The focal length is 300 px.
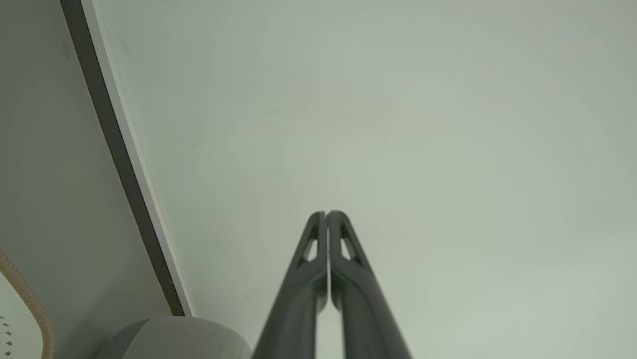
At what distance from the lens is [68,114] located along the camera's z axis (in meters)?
0.575

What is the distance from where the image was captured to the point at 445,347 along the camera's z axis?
0.958m

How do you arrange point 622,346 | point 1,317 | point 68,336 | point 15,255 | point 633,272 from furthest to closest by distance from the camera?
point 622,346, point 633,272, point 68,336, point 15,255, point 1,317

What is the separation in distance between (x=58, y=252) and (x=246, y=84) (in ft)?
1.568

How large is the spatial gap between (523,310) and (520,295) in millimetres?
72

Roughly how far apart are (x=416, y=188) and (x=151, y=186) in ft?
2.066

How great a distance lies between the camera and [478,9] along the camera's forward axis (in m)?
0.527

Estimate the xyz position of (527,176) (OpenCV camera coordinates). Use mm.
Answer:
(469, -7, 666)

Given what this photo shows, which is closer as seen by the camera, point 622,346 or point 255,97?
point 255,97

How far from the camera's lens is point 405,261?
31.42 inches

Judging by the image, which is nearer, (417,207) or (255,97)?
(255,97)

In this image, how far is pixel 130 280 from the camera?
29.50 inches

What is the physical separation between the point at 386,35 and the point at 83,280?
30.34 inches

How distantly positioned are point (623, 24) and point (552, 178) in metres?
0.313

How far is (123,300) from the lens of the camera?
721 millimetres

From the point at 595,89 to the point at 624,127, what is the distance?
4.79 inches

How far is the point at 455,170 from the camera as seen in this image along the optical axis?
2.199ft

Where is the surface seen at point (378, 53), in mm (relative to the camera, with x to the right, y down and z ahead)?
(112, -233, 567)

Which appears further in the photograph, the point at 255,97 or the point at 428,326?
the point at 428,326

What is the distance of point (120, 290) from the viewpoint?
2.341ft

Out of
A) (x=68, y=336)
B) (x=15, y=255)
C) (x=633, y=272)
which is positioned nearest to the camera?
(x=15, y=255)

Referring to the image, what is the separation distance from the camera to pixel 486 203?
2.305ft

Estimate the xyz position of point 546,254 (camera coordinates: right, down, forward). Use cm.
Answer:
(59.7, 19.6, 76.0)
